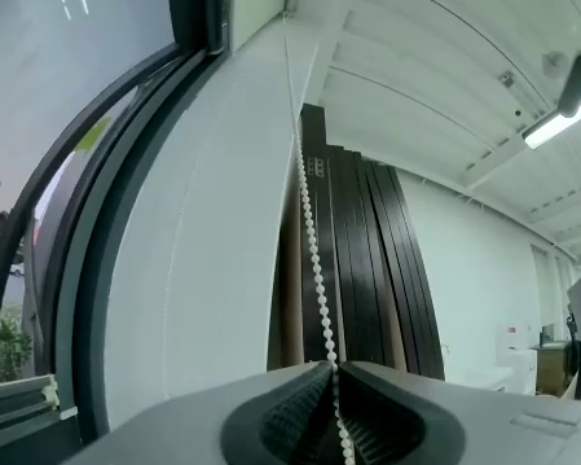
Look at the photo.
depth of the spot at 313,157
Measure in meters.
Approx. 0.434 m
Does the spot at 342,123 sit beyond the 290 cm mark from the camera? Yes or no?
No
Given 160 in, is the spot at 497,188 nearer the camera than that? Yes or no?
Yes
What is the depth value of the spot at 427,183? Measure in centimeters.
Approx. 188.6 cm
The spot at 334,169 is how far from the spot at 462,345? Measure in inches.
Approx. 76.5 in
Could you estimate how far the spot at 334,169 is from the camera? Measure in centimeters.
Approx. 58.2 cm
